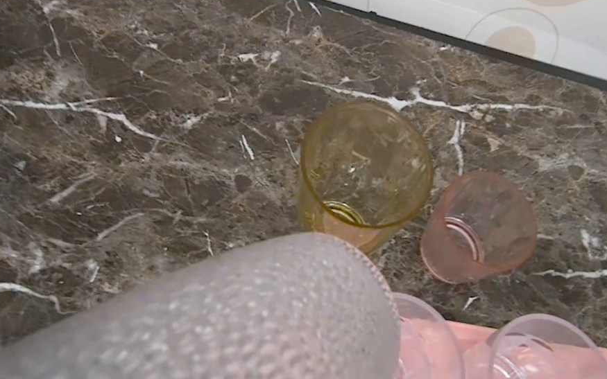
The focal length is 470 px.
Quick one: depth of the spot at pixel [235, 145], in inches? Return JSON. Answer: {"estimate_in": 17.4}
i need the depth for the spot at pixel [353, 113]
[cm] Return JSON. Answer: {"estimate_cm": 30.4}
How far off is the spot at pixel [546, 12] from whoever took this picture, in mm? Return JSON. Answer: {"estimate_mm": 505}
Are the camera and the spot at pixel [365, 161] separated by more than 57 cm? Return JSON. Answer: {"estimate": false}
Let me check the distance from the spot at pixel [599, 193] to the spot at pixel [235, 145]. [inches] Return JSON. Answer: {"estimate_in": 14.1}
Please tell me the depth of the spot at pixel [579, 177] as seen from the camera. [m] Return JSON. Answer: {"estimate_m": 0.470}
